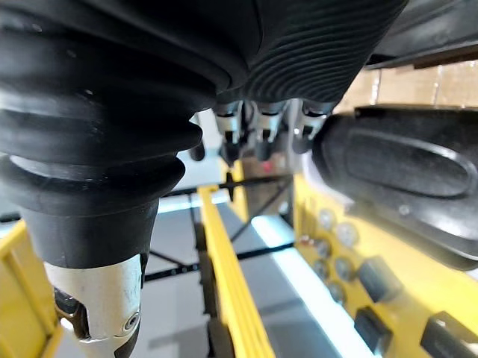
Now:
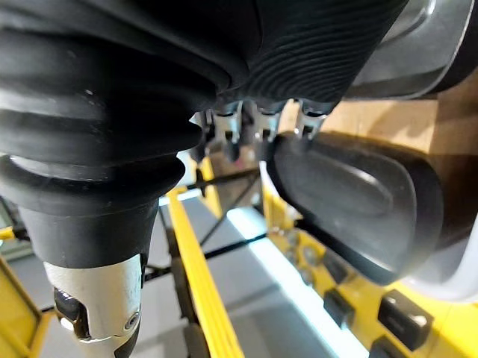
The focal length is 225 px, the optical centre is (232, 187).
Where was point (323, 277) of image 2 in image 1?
[356, 293]
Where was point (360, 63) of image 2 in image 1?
on the gripper
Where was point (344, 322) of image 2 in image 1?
[378, 346]
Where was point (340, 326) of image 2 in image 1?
[373, 350]
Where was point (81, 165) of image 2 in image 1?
on the gripper
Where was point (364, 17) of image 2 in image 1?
on the gripper
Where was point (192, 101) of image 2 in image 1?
on the gripper
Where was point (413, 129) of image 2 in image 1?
out of view
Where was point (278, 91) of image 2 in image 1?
on the gripper
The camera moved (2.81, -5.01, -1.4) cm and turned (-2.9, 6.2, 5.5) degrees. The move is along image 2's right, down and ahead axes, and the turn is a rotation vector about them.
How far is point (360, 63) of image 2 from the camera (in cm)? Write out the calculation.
In image 1: it moves with the camera, so can't triangulate
Depth ~ 8.4 cm
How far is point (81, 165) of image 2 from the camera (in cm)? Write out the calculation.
In image 1: it moves with the camera, so can't triangulate
Depth ~ 5.3 cm
